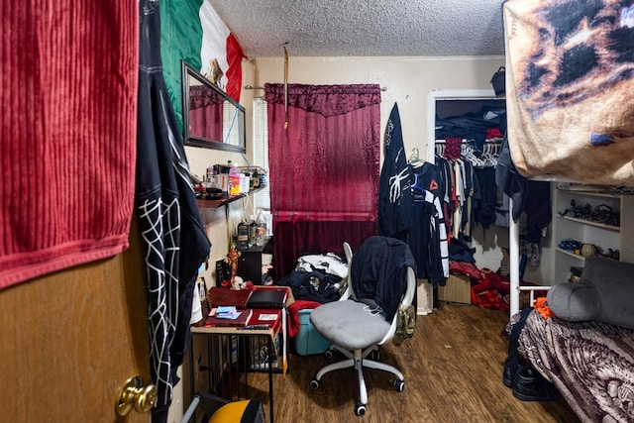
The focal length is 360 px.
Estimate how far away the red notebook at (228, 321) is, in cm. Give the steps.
Opposite edges: (206, 319), (250, 316)
True size ~ 22.6 cm
Apparent size = sqrt((250 - 206)**2 + (319 - 316)**2) = 44 px
Distance = focal length * true size / apparent size = 360 * 22.6 / 44 = 184.9 cm
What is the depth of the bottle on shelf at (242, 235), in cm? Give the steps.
Opposite edges: (243, 221), (243, 249)
True size ~ 21.2 cm
Apparent size = 249 - 221 = 28 px
Distance = focal length * true size / apparent size = 360 * 21.2 / 28 = 272.6 cm
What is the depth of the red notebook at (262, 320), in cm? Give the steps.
Opposite edges: (249, 318), (281, 321)
True size ~ 17.2 cm
Apparent size = sqrt((281 - 249)**2 + (321 - 318)**2) = 32 px
Distance = focal length * true size / apparent size = 360 * 17.2 / 32 = 193.5 cm
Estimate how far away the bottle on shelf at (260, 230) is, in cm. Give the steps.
Opposite edges: (261, 209), (262, 245)
True size ~ 29.2 cm
Apparent size = sqrt((262 - 261)**2 + (245 - 209)**2) = 36 px
Distance = focal length * true size / apparent size = 360 * 29.2 / 36 = 292.0 cm
